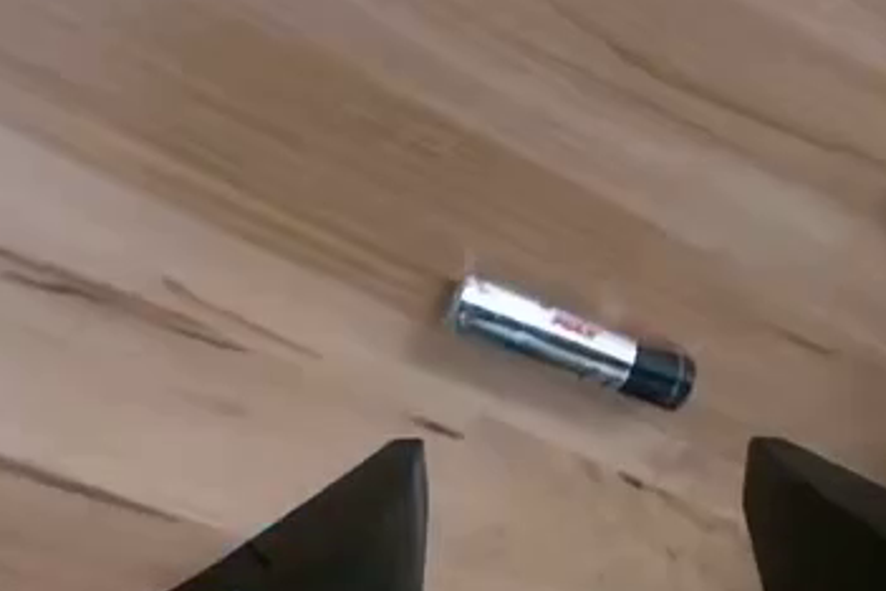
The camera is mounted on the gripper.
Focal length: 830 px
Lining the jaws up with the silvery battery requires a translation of 0.3 cm left and 0.7 cm up.
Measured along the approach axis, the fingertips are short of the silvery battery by 3.0 cm.
